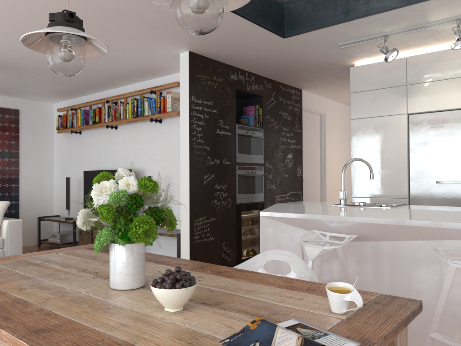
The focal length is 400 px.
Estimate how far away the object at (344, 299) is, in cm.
118.6
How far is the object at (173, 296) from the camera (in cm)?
123.6
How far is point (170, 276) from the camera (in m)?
1.188
